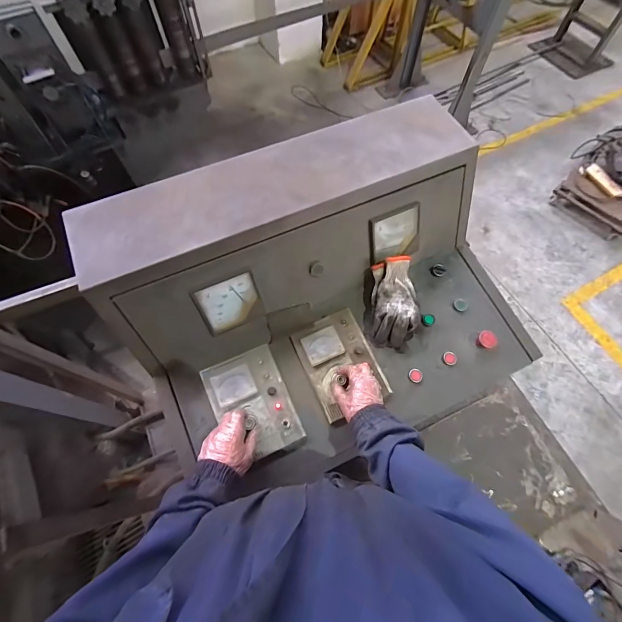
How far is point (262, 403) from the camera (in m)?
0.63
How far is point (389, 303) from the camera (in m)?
0.71
